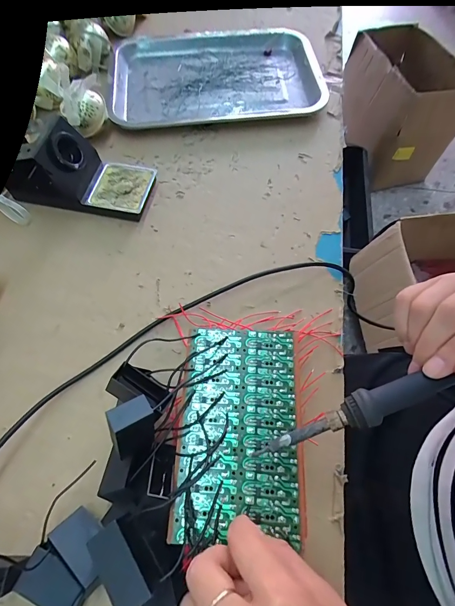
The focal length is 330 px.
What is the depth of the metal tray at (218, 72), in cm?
48.9
